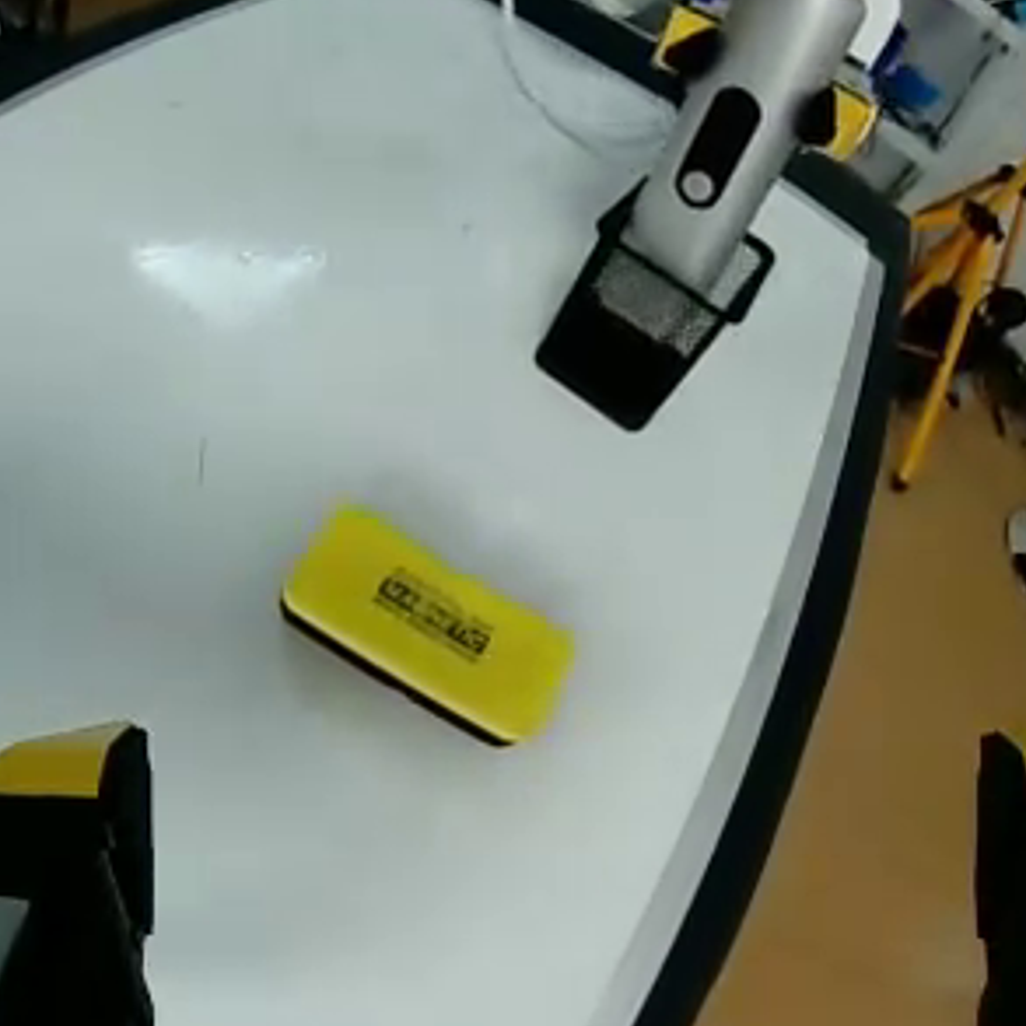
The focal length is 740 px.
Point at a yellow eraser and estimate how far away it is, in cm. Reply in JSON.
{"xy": [481, 660], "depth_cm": 26.5}
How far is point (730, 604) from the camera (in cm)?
35.3
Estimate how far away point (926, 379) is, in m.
1.857
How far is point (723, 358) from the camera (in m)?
0.457
